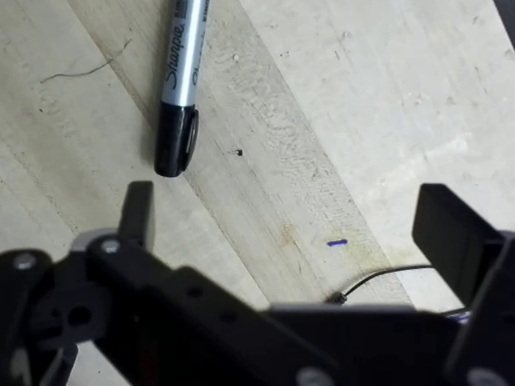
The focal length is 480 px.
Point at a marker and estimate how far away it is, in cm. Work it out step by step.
Location: (179, 114)
Endpoints: (167, 63), (199, 67)
Size in pixels = √((199 − 167)² + (67 − 63)²) = 32 px
True size ≈ 2.0 cm
Distance = focal length × true size ÷ size in pixels = 480 × 2.0 ÷ 32 = 30.0 cm
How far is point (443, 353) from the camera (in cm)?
8.5
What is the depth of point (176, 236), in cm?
35.5
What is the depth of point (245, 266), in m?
0.362
